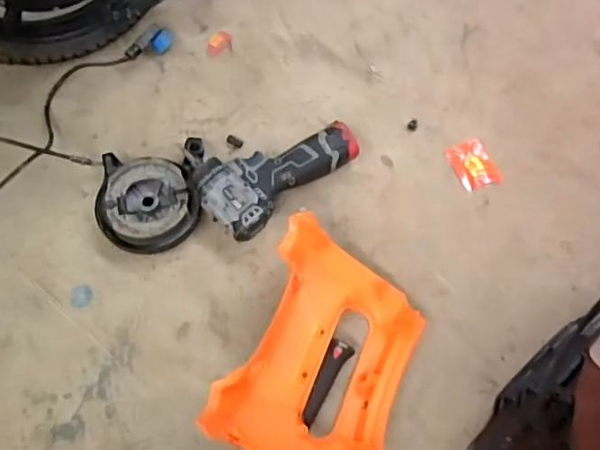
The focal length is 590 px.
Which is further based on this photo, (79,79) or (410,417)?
(79,79)

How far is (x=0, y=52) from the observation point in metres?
0.731

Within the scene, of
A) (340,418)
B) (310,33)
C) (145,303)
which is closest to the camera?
(340,418)

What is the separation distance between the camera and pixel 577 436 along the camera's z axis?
367mm

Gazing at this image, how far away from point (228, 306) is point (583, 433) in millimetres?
416

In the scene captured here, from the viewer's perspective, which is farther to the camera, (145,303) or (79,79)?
(79,79)

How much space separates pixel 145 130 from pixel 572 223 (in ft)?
1.832

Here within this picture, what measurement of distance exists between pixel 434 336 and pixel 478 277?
95mm

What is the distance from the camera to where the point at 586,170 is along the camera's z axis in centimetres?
75.5

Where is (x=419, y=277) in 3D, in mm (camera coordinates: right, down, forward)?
(141, 62, 692)

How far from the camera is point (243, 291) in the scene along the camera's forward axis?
695 mm

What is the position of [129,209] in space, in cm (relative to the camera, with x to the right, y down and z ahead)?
(-21.1, -1.9, 71.9)

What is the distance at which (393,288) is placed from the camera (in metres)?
0.677

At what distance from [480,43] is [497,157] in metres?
0.192

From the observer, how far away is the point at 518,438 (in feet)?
1.665

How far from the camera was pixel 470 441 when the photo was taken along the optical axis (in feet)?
2.036

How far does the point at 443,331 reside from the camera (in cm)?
66.3

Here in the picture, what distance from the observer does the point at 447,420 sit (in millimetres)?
626

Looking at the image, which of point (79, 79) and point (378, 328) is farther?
point (79, 79)

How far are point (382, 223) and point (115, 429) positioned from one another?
386mm

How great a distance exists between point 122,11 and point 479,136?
50.4 cm

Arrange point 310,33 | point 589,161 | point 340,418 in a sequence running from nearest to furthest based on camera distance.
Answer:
point 340,418 < point 589,161 < point 310,33

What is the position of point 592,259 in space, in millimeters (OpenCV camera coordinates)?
(349, 41, 703)
